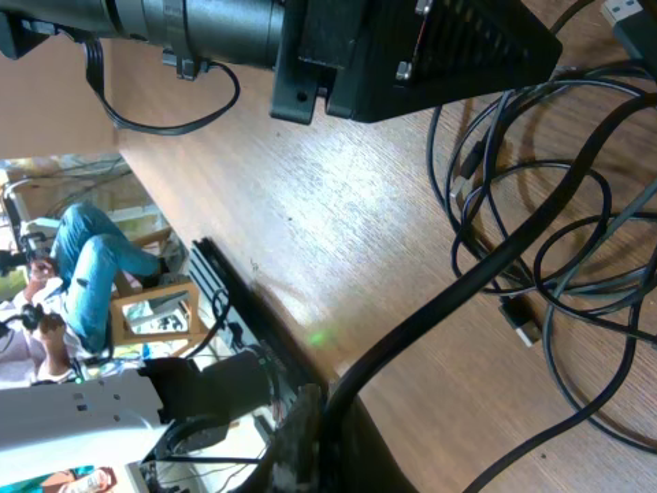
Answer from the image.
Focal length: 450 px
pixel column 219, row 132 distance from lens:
50.8 cm.
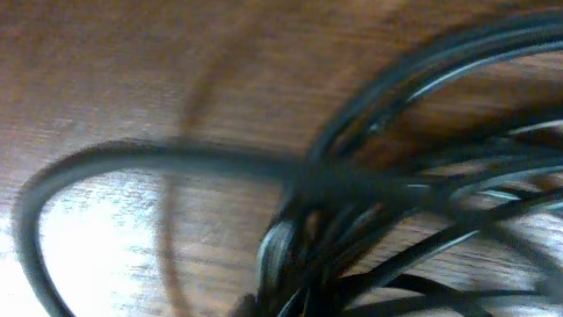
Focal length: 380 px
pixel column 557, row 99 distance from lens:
7.0 cm.
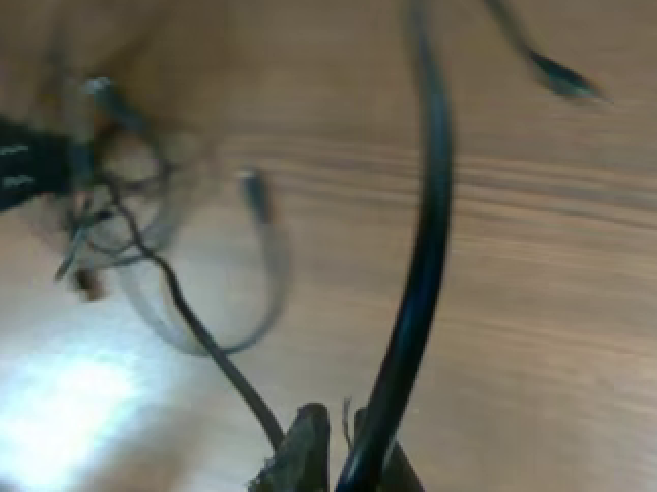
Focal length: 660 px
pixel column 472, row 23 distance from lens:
38.3 cm.
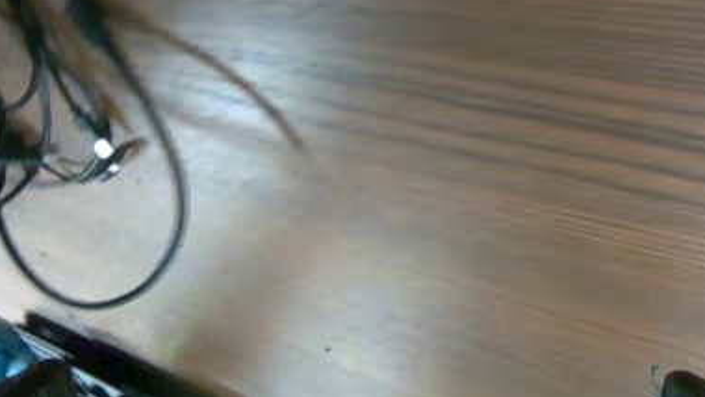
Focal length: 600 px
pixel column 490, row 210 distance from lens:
21.1 cm.
